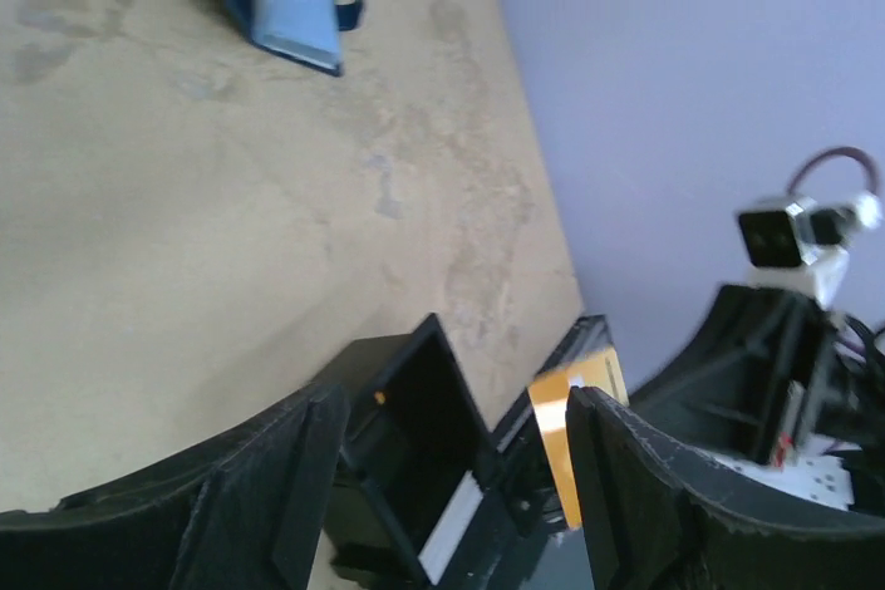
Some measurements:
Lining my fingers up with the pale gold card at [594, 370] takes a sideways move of 7 cm to the right.
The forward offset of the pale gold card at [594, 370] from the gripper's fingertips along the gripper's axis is 9 cm.
